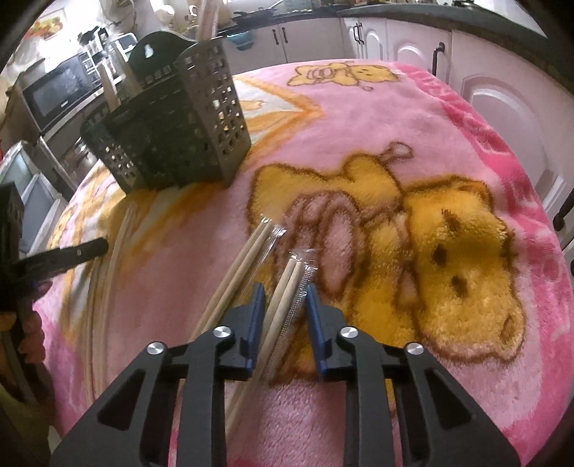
the spot at pixel [318, 152] distance from viewpoint: 18.3 centimetres.
the spot at pixel [332, 308] z-depth: 9.5 centimetres.
depth to the spot at pixel [137, 387]: 4.8 centimetres.
the spot at pixel [332, 308] / the spot at pixel [188, 258] distance: 10.8 centimetres.
the spot at pixel [188, 258] or the spot at pixel [340, 93] in front: The spot at pixel [188, 258].
the spot at pixel [414, 105] camera depth: 21.1 centimetres.
